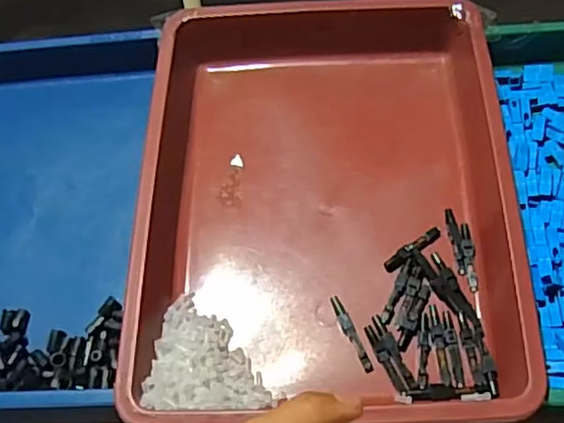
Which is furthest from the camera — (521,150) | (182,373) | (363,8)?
(363,8)

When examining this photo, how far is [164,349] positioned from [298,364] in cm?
9.2

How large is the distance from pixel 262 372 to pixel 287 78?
26.4 centimetres

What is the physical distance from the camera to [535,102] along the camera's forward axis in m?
0.508

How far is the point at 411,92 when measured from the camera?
54.2cm

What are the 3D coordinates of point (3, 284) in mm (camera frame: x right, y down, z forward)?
(-212, 56, 497)

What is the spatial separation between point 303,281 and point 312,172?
3.89 inches

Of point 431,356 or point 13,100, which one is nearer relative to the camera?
point 431,356

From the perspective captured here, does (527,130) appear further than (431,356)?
Yes

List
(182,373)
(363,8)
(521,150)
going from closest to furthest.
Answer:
(182,373)
(521,150)
(363,8)

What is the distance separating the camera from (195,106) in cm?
55.0

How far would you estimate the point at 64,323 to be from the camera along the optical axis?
471 mm

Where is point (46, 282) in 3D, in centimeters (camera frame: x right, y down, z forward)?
(-17.9, 5.5, 49.3)

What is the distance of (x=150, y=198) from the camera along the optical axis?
0.458 meters

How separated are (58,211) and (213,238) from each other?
13.3 cm

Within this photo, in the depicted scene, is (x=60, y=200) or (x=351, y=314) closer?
(x=351, y=314)

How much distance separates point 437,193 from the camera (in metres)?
0.488

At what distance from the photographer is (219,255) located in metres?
0.483

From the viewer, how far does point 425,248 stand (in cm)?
46.2

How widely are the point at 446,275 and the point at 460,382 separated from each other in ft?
0.258

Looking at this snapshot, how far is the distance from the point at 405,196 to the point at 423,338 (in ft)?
0.391

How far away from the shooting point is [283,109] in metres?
0.548

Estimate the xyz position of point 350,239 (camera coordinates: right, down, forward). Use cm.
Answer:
(5.3, 2.2, 47.9)
